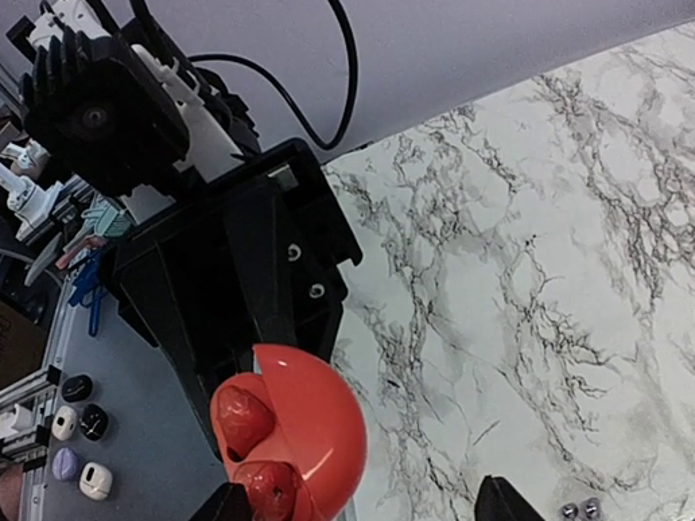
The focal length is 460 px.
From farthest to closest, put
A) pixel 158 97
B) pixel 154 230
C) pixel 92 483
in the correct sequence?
pixel 92 483 → pixel 154 230 → pixel 158 97

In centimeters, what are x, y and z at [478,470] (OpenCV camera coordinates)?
(10.1, 16.2, 32.5)

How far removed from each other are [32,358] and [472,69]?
8.787 feet

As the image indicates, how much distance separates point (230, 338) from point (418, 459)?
0.24 m

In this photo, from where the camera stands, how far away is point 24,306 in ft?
8.49

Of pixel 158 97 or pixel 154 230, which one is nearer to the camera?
pixel 158 97

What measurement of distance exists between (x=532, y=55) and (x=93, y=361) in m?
0.81

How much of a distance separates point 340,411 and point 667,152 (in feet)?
1.56

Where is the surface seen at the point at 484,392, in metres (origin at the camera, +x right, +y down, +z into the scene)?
(0.112, 0.108, 0.361)

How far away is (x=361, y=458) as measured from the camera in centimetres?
9.9

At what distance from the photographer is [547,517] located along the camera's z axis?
0.918ft

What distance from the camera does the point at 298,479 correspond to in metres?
0.10

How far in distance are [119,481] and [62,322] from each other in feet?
1.31

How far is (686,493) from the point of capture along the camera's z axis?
0.24 metres

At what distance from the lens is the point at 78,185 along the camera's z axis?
42.36 inches

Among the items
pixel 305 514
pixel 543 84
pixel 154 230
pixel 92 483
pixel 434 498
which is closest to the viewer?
pixel 305 514

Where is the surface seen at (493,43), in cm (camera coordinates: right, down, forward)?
(20.3, -30.6, 58.4)

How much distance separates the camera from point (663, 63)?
1.546ft

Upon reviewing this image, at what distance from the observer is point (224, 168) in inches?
6.94

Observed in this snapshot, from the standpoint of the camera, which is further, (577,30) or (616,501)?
(577,30)

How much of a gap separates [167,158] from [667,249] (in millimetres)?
405

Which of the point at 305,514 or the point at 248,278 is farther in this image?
the point at 248,278

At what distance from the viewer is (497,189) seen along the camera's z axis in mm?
477
